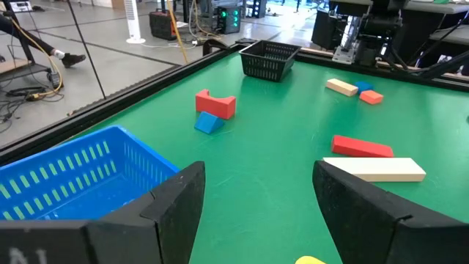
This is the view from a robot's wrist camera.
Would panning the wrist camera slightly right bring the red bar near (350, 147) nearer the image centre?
Yes
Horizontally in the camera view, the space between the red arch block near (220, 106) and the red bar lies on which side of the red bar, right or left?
Left
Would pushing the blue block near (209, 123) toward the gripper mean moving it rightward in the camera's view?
Yes
